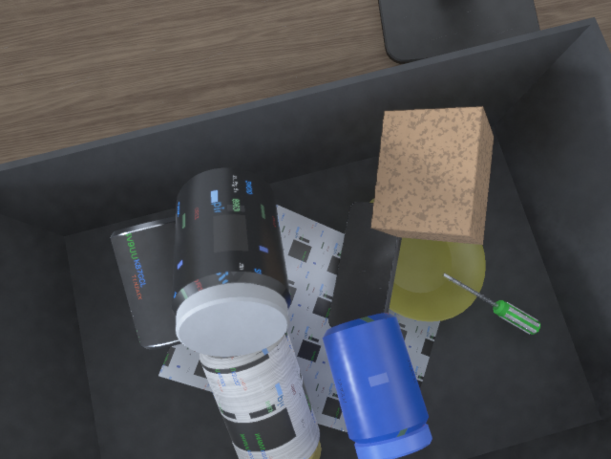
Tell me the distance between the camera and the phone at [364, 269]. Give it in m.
Roughly 0.496 m.

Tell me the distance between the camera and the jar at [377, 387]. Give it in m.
Roughly 0.391 m.

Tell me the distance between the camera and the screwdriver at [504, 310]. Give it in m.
Roughly 0.523 m.

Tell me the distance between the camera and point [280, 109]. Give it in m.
Roughly 0.405 m.

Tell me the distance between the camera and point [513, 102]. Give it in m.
Roughly 0.548 m.

